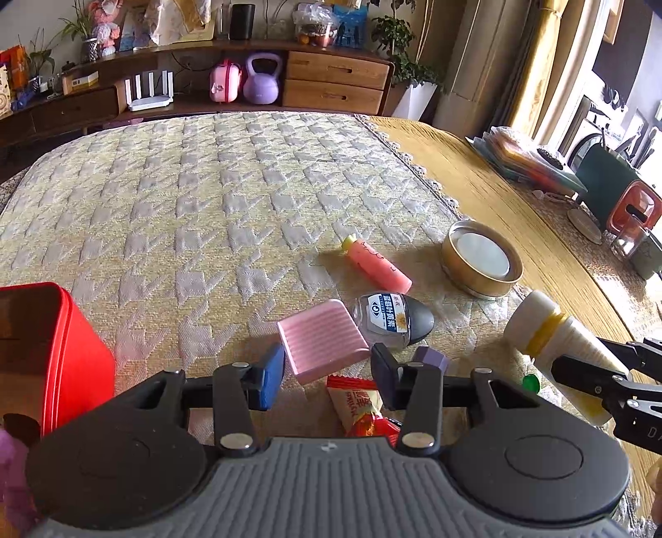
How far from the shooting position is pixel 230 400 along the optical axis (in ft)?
0.246

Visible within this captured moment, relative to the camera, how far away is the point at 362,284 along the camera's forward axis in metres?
0.218

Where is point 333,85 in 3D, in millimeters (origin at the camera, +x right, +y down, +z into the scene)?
(28, -905, 1281)

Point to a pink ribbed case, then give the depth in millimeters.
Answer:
[321,339], 146 millimeters

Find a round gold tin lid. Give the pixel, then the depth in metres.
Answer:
(480, 259), 0.233 metres

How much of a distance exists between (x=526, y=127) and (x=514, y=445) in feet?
5.734

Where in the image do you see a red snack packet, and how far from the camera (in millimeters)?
(364, 410), 135 millimeters

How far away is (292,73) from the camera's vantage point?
47.37 inches

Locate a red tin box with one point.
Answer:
(54, 356)

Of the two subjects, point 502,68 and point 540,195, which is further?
point 502,68

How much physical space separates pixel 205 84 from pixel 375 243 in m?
1.656

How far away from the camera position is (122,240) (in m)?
0.207

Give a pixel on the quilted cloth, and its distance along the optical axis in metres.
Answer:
[207,199], 0.256 metres

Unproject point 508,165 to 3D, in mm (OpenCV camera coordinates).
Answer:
(302, -185, 431)

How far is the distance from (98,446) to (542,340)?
0.229 m

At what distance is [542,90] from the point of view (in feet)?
3.533

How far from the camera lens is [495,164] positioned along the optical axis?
447 mm

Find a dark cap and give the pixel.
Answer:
(420,320)

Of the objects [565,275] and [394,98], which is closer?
[565,275]

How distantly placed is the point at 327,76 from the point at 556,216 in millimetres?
1255

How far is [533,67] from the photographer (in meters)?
0.993

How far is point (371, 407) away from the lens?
0.137 meters

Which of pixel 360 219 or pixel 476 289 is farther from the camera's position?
pixel 360 219
